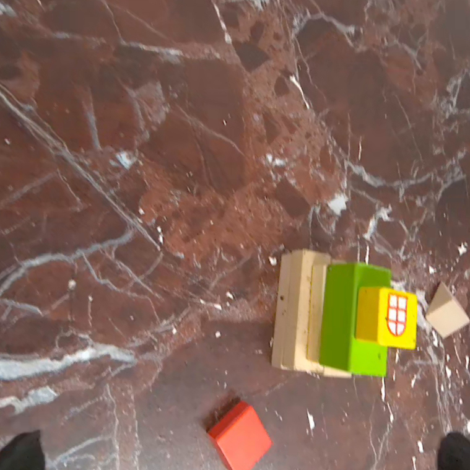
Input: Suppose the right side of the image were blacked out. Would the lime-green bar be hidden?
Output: Yes
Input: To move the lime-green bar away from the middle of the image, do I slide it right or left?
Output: Right
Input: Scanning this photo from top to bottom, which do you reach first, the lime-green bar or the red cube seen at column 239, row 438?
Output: The lime-green bar
